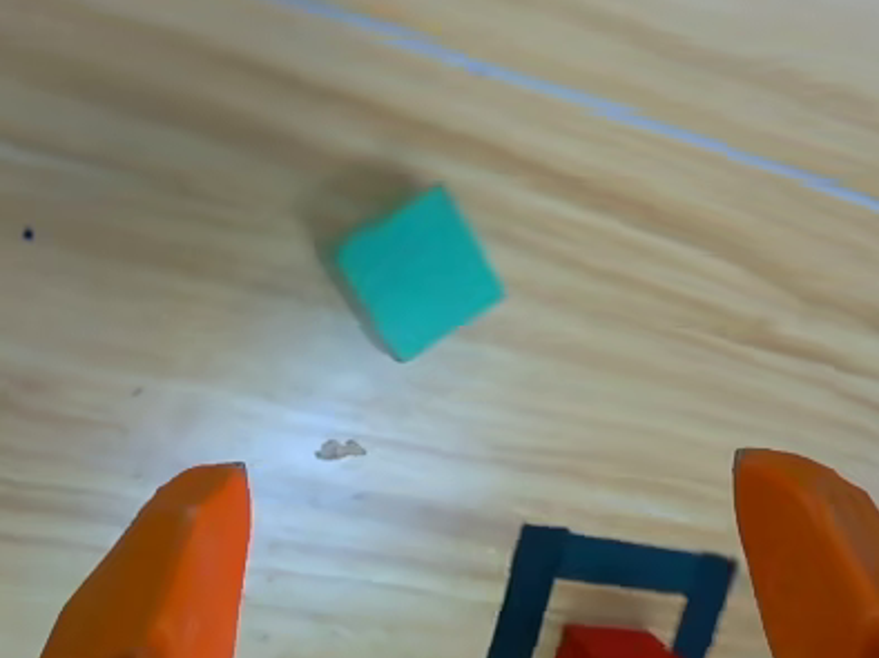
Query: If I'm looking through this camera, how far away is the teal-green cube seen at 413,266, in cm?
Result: Maybe 26.4 cm.
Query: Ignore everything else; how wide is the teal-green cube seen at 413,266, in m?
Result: Something like 0.041 m.
